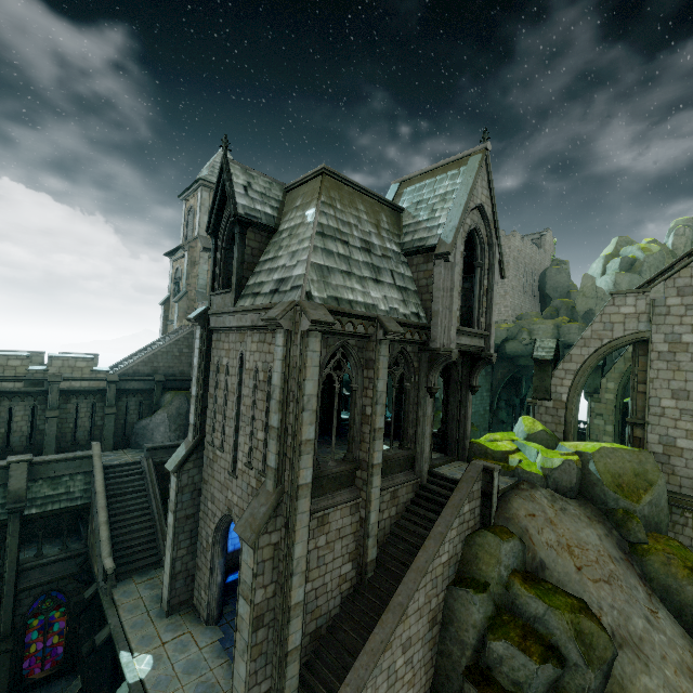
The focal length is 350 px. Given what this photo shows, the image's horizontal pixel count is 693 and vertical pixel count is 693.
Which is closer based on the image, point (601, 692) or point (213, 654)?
point (601, 692)

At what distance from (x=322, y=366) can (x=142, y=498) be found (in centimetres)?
1604

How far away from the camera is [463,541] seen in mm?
12898

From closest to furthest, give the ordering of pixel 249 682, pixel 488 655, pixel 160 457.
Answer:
pixel 249 682, pixel 488 655, pixel 160 457

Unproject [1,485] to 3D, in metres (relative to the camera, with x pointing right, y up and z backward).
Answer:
(-17.03, -6.87, -17.11)

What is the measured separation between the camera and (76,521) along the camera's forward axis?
70.9 ft

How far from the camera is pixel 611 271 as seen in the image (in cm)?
3531

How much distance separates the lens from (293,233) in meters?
13.2

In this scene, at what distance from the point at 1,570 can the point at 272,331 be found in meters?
18.3

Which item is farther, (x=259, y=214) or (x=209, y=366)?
(x=209, y=366)

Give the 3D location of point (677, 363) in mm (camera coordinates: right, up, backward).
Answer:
(14977, -760, -15688)

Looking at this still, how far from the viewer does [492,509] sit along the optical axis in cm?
1334

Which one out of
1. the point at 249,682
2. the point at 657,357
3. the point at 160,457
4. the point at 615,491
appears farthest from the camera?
the point at 160,457

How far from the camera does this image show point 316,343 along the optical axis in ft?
33.8

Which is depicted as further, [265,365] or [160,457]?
[160,457]

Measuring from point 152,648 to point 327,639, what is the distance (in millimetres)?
6978

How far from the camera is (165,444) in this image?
22.3 m

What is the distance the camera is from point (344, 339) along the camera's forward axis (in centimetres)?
1202

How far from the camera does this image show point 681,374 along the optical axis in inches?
613

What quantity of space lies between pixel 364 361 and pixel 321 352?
2.60m

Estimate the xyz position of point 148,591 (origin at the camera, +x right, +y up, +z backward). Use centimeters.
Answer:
(-901, -1118, -1580)

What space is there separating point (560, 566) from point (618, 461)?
582 centimetres

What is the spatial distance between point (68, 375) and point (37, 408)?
241 centimetres
